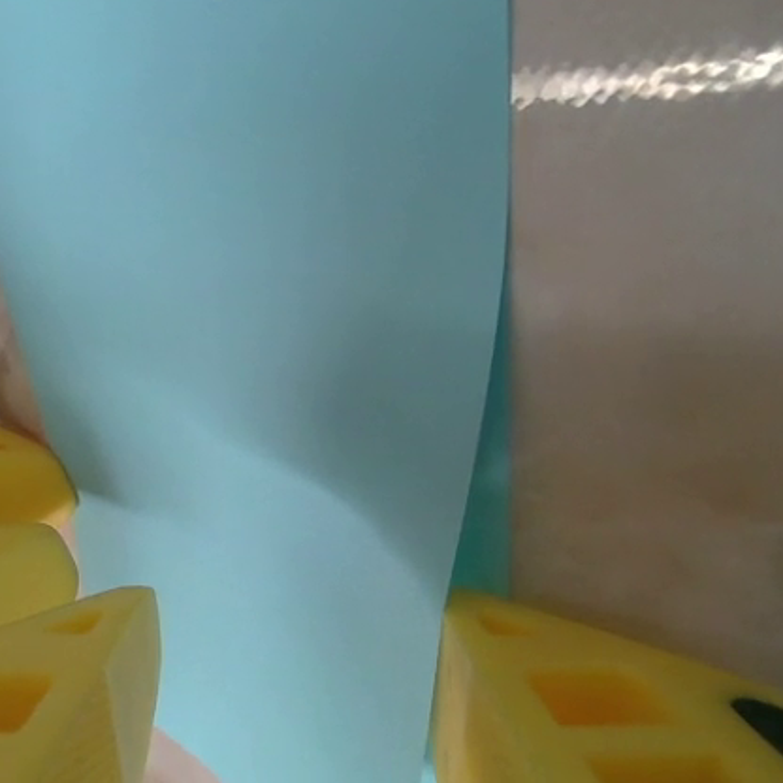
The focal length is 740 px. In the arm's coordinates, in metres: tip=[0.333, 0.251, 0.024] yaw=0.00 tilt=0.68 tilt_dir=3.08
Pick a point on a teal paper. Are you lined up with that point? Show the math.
Teal paper: pixel (224, 93)
Where the gripper would land if lowered vertically: (357, 559)
Gap right in the image ~ -0.020 m
Gap up in the image ~ 0.061 m
Image right, in the arm's axes = (cos(yaw), sin(yaw)) = (cos(0.00), sin(0.00)) = (1.000, 0.000)
Image up, in the arm's axes = (-sin(yaw), cos(yaw)) = (0.000, 1.000)
Move = gap right * image right + gap up * image up = -0.020 * (1.000, 0.000) + 0.061 * (0.000, 1.000) = (-0.020, 0.061) m
Goal = tip + move = (0.333, 0.251) + (-0.020, 0.061) = (0.313, 0.312) m
Length of the move = sqrt((-0.020)**2 + 0.061**2) = 0.064 m
Lined up (within 0.02 m)? 0.064 >= 0.02, so no
